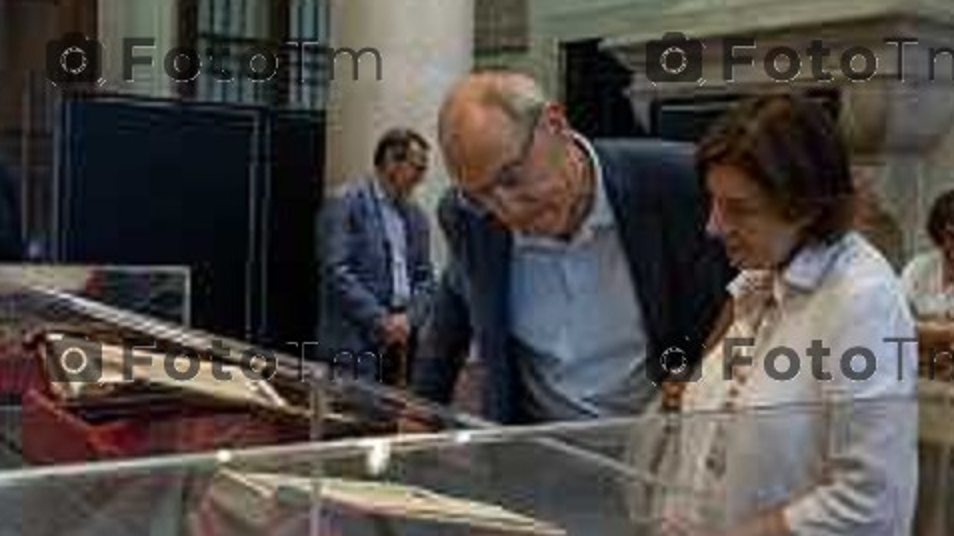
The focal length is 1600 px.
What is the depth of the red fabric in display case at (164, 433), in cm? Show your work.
Opposite edges: (19, 426), (309, 426)
True span ~ 36.9 cm
Span in the image = 309 - 19 = 290 px
Distance from the camera = focal length * true span / span in the image = 1600 * 36.9 / 290 = 203.6 cm
